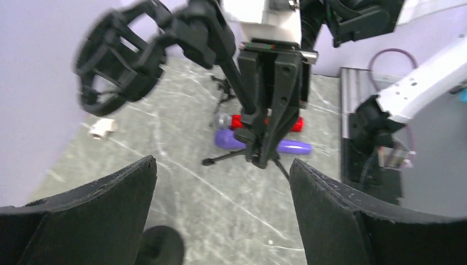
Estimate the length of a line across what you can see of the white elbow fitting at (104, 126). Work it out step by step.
Actual size ≈ 6.9 cm
Edge pixels: (92, 136), (114, 120)
Size in pixels = √((114 - 92)² + (136 - 120)²) = 27 px
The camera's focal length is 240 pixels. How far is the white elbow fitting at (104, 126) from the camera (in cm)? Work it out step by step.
Depth = focal length · actual size / size in pixels = 240 · 6.9 / 27 = 61.3 cm
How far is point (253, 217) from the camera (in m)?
0.508
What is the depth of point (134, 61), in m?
0.148
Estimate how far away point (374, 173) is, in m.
0.536
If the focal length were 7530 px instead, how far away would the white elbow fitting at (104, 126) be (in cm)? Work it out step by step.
Depth = focal length · actual size / size in pixels = 7530 · 6.9 / 27 = 1924.3 cm
